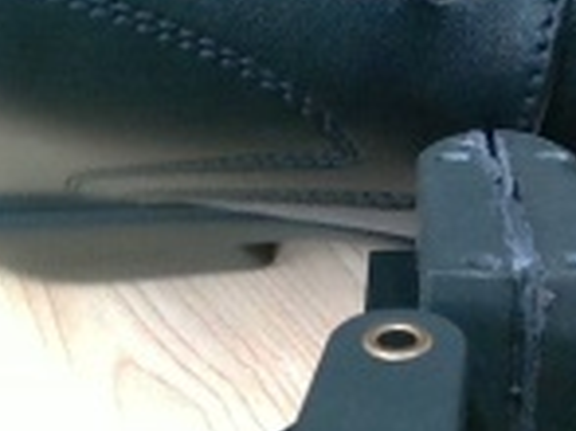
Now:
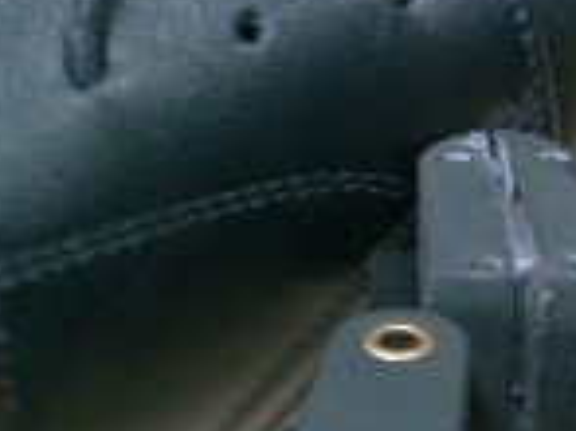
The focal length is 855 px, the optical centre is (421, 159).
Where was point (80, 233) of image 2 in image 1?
moved
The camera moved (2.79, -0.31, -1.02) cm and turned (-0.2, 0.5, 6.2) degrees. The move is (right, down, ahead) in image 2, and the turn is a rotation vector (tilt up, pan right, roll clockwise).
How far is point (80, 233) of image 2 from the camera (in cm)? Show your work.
In image 1: it moved, so can't triangulate
Depth ≈ 8.1 cm
